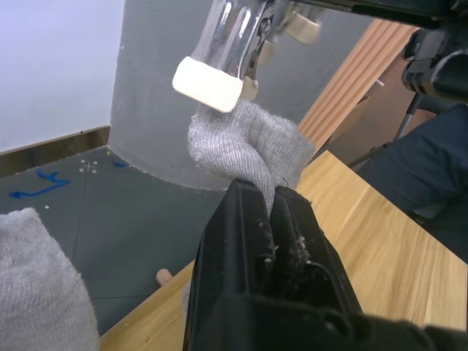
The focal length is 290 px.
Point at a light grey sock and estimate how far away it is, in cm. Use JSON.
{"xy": [248, 150], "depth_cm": 9.1}
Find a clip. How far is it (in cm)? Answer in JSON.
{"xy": [219, 55], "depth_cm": 9.1}
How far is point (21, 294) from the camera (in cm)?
8.2
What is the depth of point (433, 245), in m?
0.371
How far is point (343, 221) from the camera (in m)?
0.324
